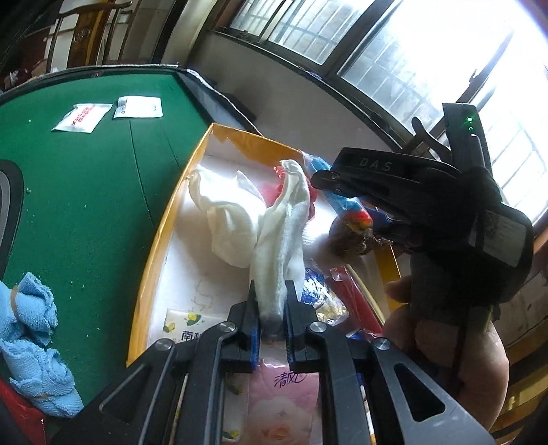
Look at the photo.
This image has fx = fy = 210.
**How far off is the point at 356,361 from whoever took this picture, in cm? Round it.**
6 centimeters

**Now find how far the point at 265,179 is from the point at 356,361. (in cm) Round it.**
23 centimeters

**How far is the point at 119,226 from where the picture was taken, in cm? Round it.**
15 centimeters

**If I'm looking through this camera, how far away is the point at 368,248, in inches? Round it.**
9 inches

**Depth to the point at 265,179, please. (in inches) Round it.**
10 inches

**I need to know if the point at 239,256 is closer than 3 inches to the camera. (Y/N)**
N

